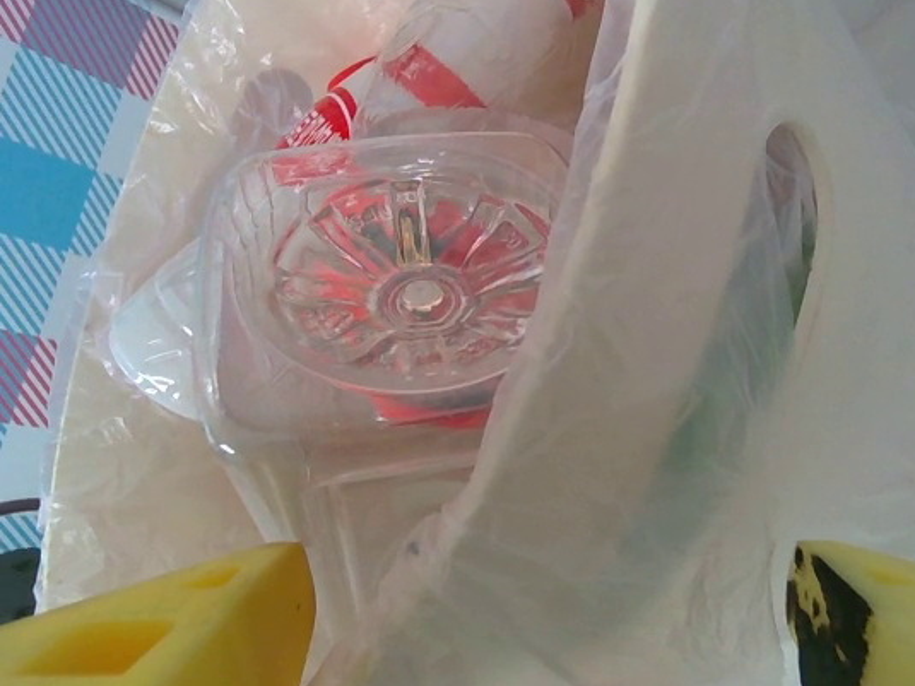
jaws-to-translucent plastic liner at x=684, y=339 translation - 1.6 centimetres right, then 3.4 centimetres up, then 0.6 centimetres forward
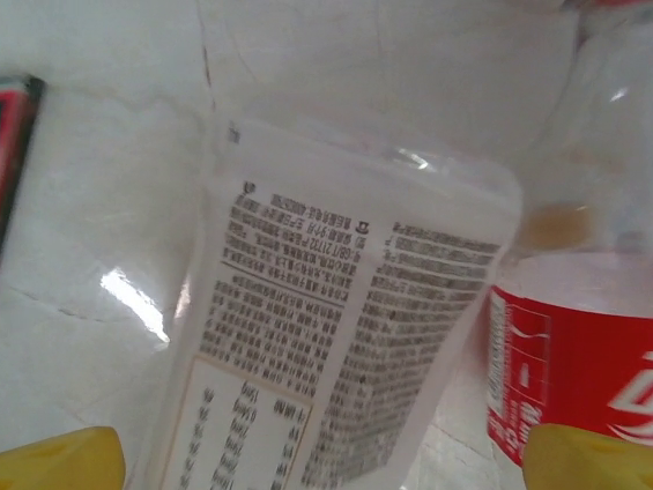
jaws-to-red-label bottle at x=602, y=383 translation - 5.9 centimetres right, then 1.1 centimetres up, then 0.8 centimetres forward
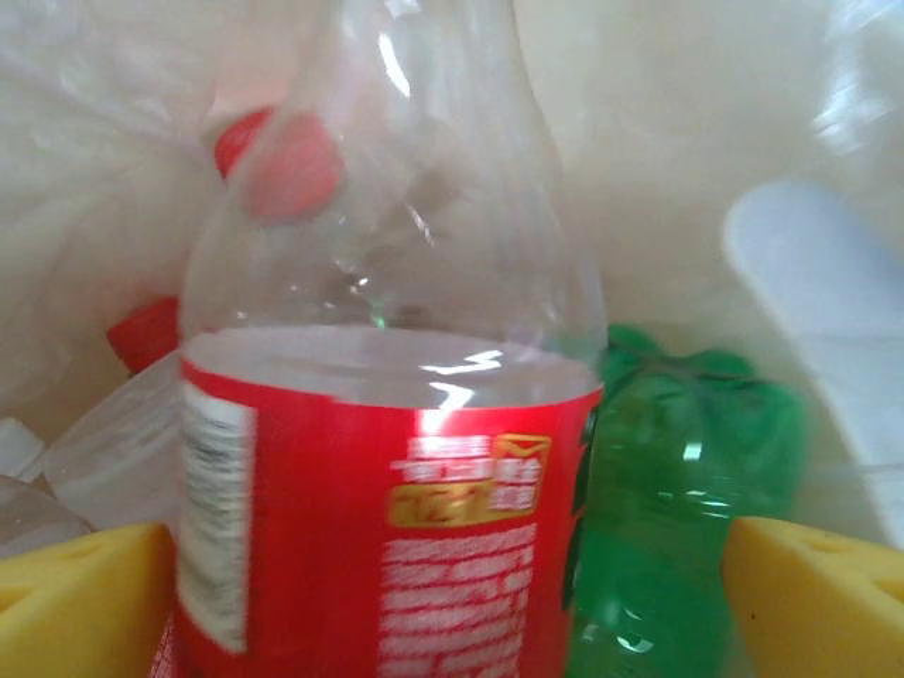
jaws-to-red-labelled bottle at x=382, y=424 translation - 0.8 centimetres left, then 3.3 centimetres up, then 1.1 centimetres back
